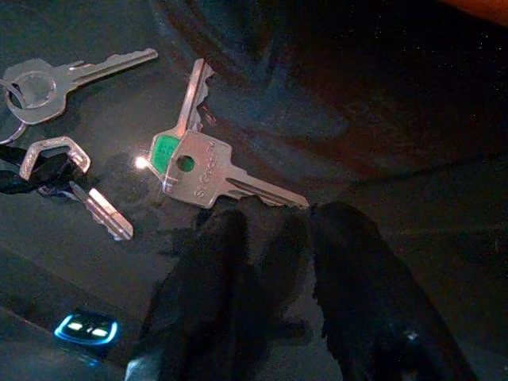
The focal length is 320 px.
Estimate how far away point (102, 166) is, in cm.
12.0
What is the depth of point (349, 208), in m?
0.096
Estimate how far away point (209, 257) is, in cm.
7.3
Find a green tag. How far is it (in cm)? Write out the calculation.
Pixel: (167, 144)
Endpoints: (155, 167), (170, 137)
Span in the image = sqrt((170 - 155)**2 + (167 - 137)**2) = 34 px
Real span ~ 1.3 cm
Depth = focal length * real span / span in the image = 320 * 1.3 / 34 = 12.2 cm
